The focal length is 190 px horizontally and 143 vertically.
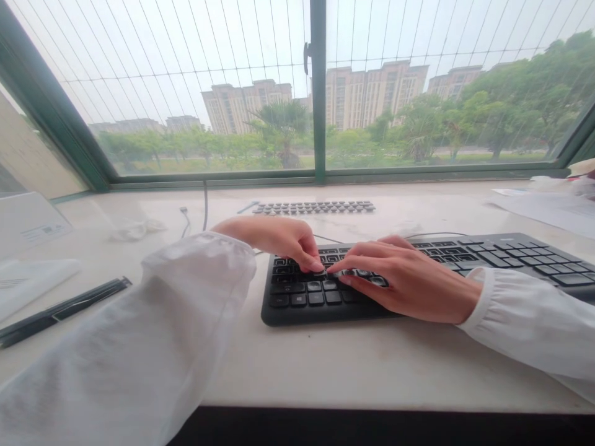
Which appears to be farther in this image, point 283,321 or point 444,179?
point 444,179

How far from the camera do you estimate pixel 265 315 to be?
20.3 centimetres

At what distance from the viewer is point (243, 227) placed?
18.8cm

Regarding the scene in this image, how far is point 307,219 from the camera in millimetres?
463

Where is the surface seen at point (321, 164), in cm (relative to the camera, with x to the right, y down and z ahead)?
(8.9, -28.6, 70.3)

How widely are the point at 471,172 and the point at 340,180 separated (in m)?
0.536

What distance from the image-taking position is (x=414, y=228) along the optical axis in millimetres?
322

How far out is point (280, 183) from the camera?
2.711ft

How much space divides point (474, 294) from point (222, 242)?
8.96 inches

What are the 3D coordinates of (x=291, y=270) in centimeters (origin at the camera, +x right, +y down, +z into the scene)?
(-0.8, 8.5, 26.3)

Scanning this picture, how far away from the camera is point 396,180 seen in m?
0.763

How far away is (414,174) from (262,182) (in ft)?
2.118

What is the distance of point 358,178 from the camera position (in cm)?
76.0

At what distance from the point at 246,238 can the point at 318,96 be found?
0.652m

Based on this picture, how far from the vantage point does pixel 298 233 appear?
247 millimetres

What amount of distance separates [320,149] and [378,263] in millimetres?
619

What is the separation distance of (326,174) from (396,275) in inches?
25.89

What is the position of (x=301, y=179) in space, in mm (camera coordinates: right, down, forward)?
(16, -232, 778)

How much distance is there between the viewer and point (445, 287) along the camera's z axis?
16.4 centimetres
